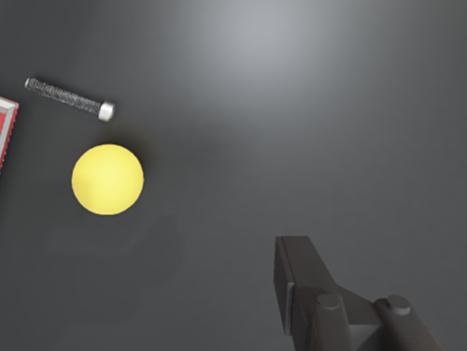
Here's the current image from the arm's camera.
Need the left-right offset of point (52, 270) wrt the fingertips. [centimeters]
left 9.1 centimeters
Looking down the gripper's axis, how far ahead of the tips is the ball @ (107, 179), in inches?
around 4.4 inches
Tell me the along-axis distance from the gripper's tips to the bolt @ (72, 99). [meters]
around 0.143 meters
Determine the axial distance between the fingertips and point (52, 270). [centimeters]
around 14.9 centimeters
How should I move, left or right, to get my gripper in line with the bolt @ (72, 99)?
left
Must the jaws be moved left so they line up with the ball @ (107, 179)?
yes
